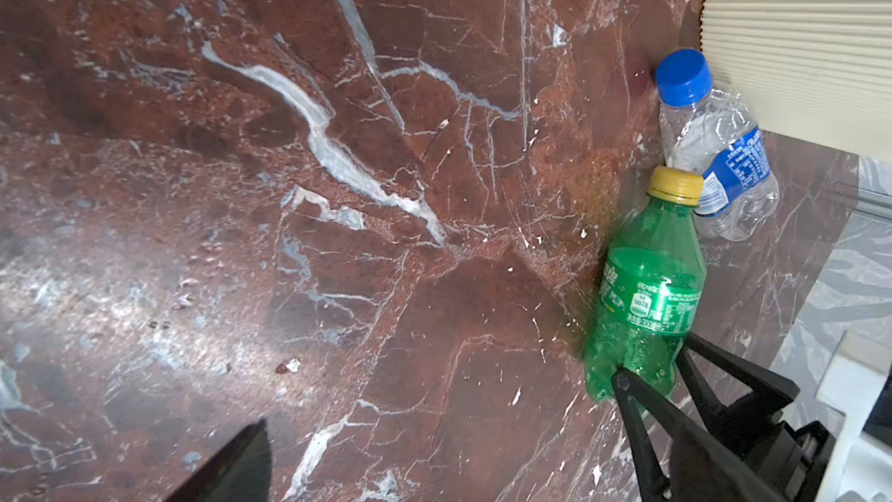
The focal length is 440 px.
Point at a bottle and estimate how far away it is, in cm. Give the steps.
Location: (657, 271)
Edges: (603, 277), (698, 299)
Apparent size = sqrt((698 - 603)^2 + (299 - 277)^2) = 98 px
Physical size ≈ 6.0 cm
Distance = focal length * physical size / apparent size = 440 * 6.0 / 98 = 26.9 cm
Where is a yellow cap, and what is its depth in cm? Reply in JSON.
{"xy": [675, 186], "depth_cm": 27.6}
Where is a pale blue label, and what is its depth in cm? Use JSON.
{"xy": [736, 172], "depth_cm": 30.9}
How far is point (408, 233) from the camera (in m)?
0.209
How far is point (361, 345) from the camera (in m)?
0.211
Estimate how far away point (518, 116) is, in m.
0.230
